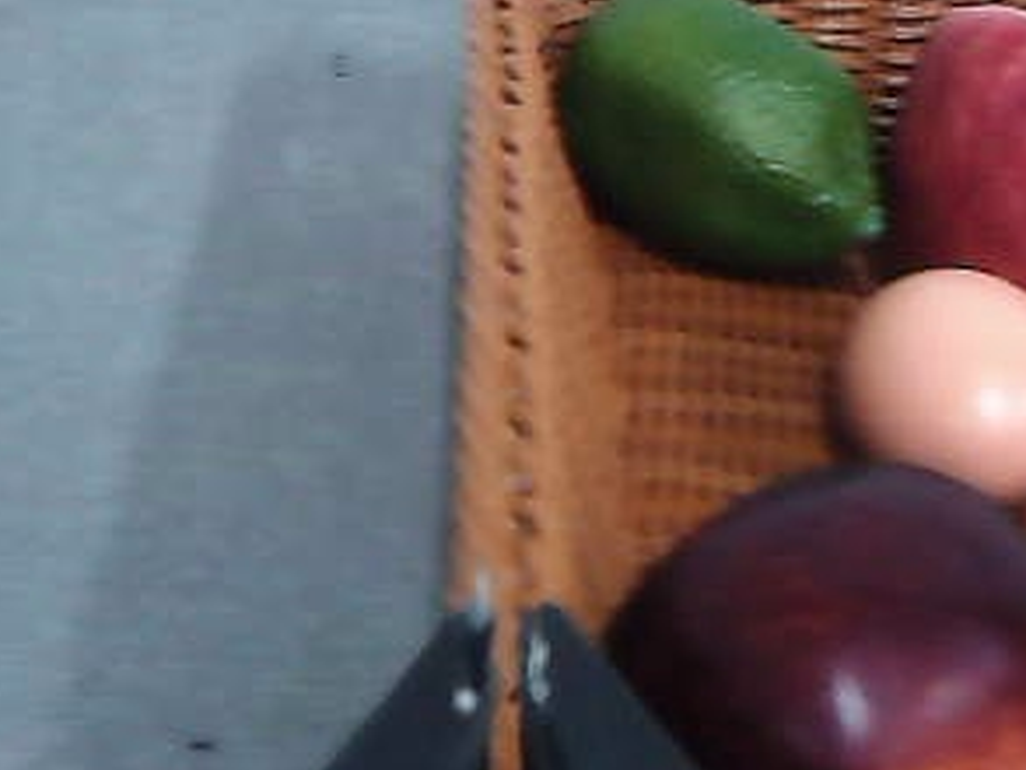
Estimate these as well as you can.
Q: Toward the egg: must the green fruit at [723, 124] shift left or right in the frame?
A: Right
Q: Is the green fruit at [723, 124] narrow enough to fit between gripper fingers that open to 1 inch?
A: Nope
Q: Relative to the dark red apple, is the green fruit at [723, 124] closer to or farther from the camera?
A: Farther
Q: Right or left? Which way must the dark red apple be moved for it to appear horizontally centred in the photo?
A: Left
